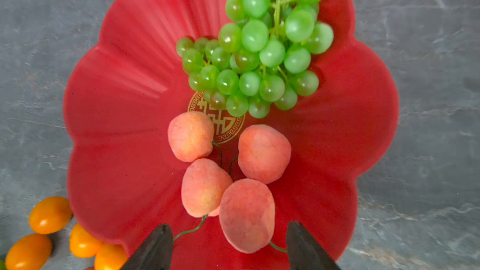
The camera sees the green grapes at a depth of 0.132 metres.
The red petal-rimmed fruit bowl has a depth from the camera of 0.190 metres.
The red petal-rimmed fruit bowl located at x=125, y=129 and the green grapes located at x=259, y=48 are 0.145 metres apart.
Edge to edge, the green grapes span 0.017 metres.
